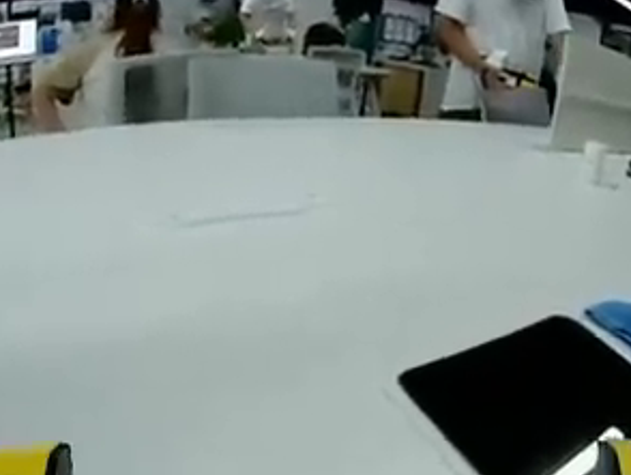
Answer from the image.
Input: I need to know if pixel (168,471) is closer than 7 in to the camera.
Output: no
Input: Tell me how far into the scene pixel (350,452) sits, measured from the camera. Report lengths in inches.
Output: Roughly 11.1 in from the viewpoint.
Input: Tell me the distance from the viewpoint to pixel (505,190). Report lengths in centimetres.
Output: Estimated at 84.2 cm.
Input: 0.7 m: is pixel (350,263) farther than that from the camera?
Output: no
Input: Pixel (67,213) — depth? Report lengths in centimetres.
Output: It's roughly 61.5 cm from the lens.
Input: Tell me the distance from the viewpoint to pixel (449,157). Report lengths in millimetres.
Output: Roughly 1029 mm.
